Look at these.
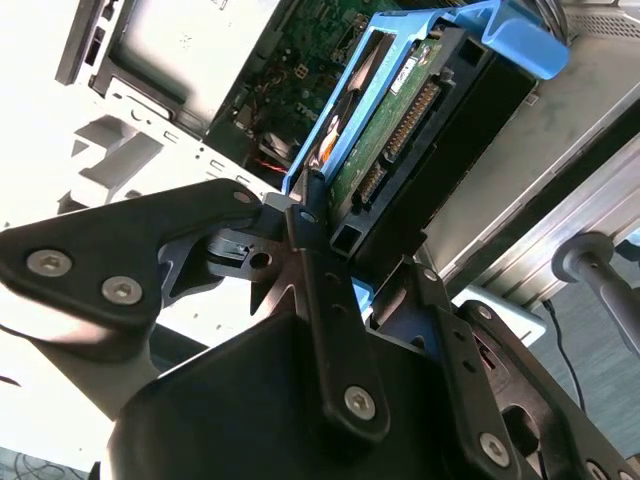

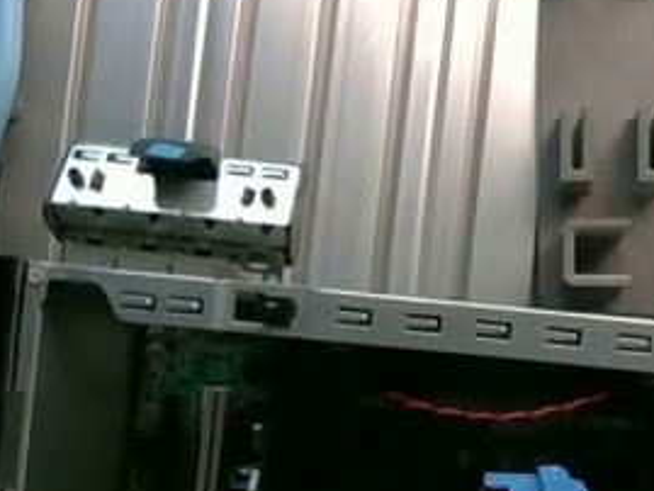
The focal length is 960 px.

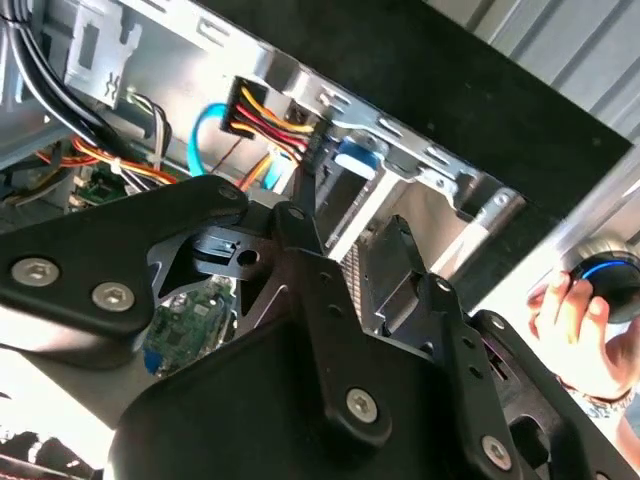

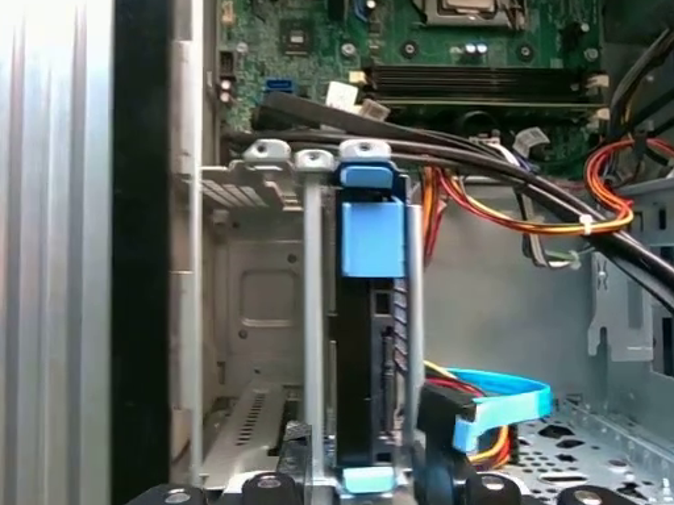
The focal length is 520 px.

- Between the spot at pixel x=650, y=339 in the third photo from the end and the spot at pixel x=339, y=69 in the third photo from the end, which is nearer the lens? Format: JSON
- {"estimate": "spot at pixel x=650, y=339 in the third photo from the end"}
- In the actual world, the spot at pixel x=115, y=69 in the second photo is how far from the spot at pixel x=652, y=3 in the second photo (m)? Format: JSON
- {"estimate_m": 0.269}
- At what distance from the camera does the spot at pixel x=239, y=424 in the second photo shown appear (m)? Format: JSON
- {"estimate_m": 0.456}
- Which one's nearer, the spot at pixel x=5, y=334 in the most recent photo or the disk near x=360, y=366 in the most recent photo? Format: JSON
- {"estimate": "disk near x=360, y=366 in the most recent photo"}
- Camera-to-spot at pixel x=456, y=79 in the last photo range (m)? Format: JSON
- {"estimate_m": 0.320}
